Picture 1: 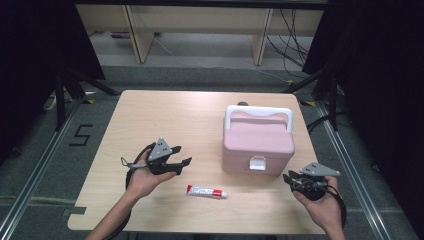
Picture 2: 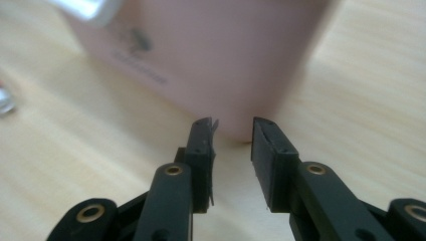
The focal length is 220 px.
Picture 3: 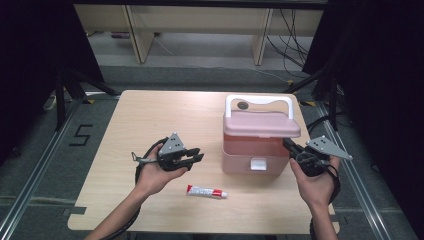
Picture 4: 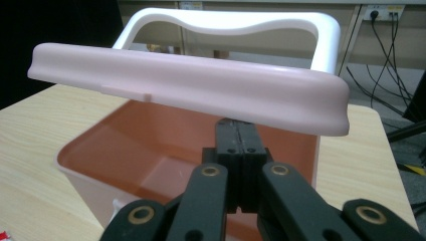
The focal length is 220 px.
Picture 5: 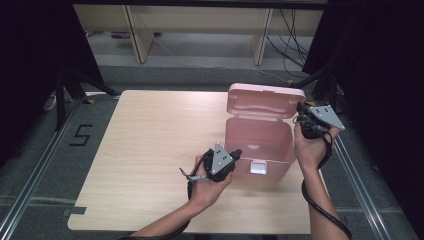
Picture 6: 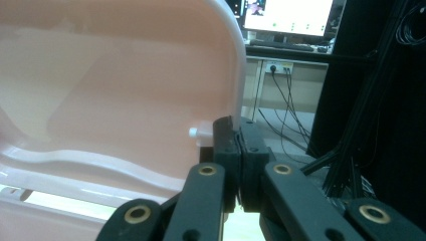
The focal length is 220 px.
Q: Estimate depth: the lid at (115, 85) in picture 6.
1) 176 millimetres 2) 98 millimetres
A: 1
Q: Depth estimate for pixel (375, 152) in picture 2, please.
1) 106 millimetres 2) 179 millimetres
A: 2
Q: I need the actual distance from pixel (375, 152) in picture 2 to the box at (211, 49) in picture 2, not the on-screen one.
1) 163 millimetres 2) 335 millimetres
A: 1
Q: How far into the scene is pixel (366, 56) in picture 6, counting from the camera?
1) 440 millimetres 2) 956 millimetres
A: 2
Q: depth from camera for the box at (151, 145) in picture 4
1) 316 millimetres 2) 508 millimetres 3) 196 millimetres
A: 1
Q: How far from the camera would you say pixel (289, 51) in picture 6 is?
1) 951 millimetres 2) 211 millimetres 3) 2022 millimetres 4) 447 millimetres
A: 1
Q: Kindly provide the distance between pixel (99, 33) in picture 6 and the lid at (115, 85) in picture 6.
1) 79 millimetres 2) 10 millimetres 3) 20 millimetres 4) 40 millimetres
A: 4
